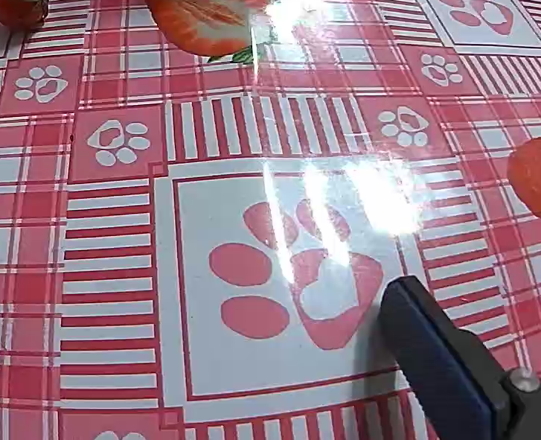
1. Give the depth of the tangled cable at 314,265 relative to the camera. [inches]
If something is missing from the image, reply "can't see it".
can't see it
2. Find the distance between point 332,217 and point 95,327. [inches]
2.8 inches
3. Say the depth of point 101,299. [inches]
4.3 inches
4. Find the depth of the worktop at 347,92. [inches]
If something is missing from the image, reply "can't see it".
6.2 inches
